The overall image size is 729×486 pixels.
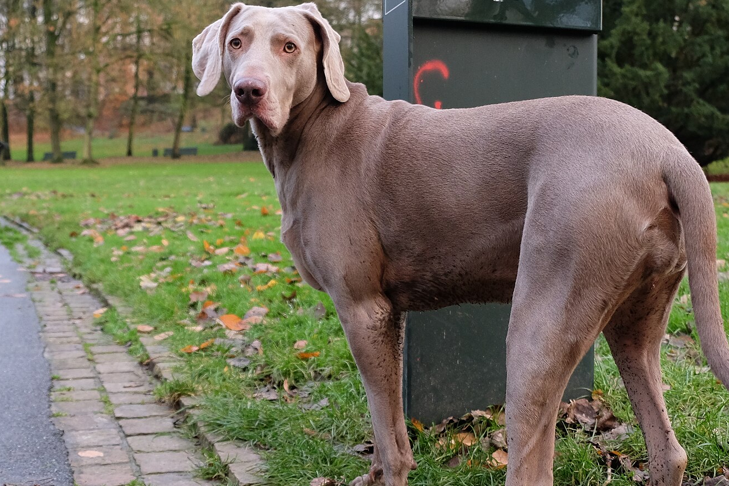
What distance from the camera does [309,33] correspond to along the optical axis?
311 centimetres

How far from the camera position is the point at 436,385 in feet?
12.6

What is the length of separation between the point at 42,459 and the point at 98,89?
34.4m

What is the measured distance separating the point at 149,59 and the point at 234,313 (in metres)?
32.5

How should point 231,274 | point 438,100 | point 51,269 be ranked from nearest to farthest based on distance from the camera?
point 438,100
point 231,274
point 51,269

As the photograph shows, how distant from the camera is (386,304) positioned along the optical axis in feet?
9.77

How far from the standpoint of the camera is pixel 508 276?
107 inches

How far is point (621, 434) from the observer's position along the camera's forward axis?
358cm

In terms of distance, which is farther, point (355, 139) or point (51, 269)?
point (51, 269)

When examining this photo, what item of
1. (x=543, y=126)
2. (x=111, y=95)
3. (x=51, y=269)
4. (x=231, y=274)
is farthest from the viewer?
(x=111, y=95)

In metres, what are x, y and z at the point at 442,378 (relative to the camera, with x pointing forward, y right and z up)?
(3.85, 0.34, -0.59)

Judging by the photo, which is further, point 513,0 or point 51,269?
point 51,269

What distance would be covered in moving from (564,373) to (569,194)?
1.58ft

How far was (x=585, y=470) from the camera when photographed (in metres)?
3.19

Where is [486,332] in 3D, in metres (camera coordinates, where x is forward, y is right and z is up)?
(3.90, 0.54, -0.40)

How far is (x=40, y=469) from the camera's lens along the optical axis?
380 cm

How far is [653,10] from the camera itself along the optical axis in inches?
770

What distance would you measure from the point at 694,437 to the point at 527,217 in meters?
1.45

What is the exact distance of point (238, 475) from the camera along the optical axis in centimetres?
358

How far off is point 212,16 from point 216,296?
3084cm

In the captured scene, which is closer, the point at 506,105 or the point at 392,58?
the point at 506,105

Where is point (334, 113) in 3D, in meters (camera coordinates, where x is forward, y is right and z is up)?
(3.15, -0.11, 0.46)

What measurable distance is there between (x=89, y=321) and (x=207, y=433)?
314 centimetres
